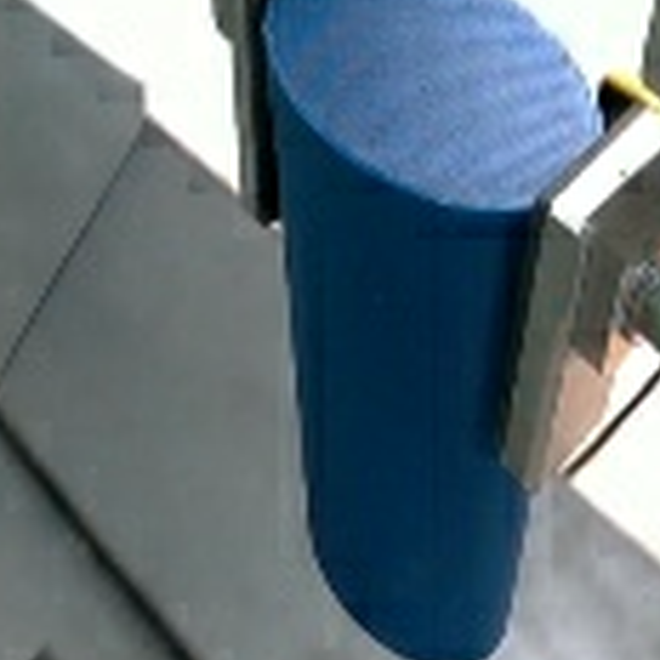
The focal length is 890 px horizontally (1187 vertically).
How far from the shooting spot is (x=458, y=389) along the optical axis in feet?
0.417

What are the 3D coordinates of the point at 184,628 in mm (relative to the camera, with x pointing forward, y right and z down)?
(426, -71, 109)

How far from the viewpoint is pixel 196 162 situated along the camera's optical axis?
0.634m

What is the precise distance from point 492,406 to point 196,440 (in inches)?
14.83

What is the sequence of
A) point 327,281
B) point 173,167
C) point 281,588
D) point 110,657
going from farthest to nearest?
point 173,167 → point 281,588 → point 110,657 → point 327,281

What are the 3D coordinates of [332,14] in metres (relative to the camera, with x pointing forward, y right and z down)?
(0.135, 0.001, -0.034)

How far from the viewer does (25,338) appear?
1.767ft

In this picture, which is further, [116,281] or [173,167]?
[173,167]

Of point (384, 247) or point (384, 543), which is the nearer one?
point (384, 247)

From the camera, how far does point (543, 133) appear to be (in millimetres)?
123

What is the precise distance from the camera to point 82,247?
1.915 ft

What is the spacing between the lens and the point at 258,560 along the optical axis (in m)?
0.448

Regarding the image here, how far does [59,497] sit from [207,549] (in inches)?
3.48

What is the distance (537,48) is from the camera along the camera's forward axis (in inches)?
5.35

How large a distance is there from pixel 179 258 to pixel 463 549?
0.449 m

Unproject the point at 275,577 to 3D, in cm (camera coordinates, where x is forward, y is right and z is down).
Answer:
(44.2, -2.7, 9.4)

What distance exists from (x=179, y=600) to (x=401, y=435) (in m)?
0.326

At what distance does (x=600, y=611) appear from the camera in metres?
0.433

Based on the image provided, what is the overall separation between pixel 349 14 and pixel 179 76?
0.678m

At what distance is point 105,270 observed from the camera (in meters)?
0.570

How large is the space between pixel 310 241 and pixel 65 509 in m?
0.384

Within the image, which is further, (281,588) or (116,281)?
(116,281)

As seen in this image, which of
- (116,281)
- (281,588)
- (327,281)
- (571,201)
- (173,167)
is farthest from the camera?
(173,167)
